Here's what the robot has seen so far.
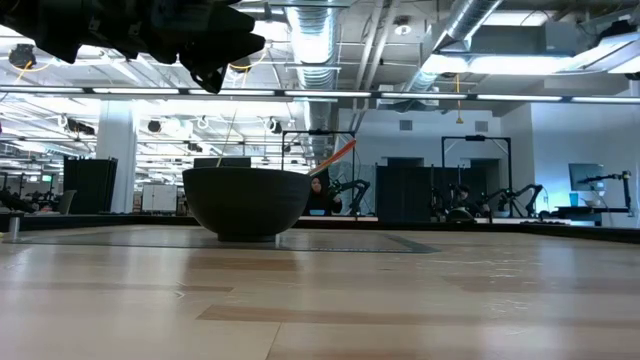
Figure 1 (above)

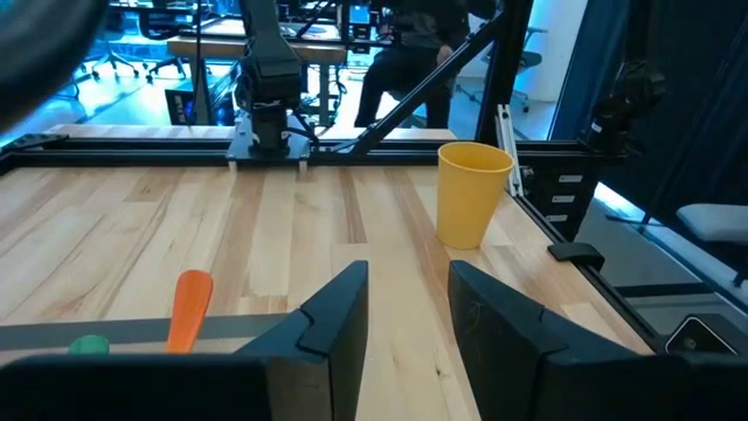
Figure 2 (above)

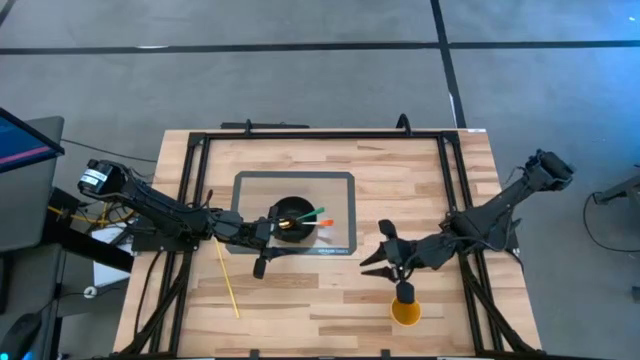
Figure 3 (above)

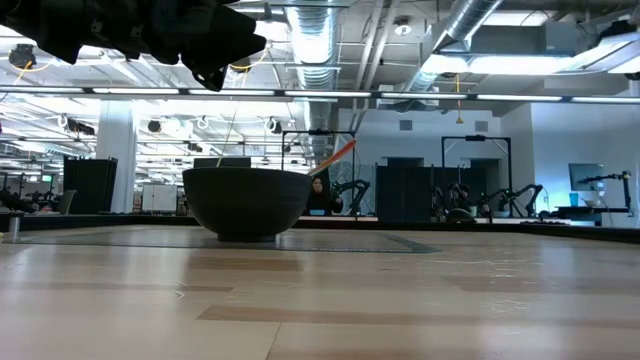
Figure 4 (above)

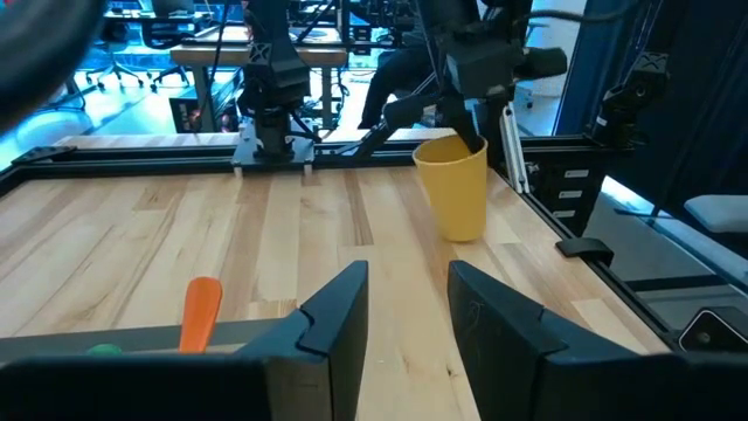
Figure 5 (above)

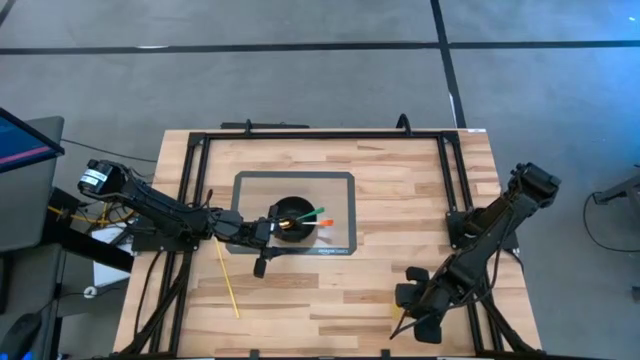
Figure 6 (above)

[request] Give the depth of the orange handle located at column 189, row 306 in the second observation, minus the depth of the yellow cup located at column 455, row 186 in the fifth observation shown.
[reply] -20cm.
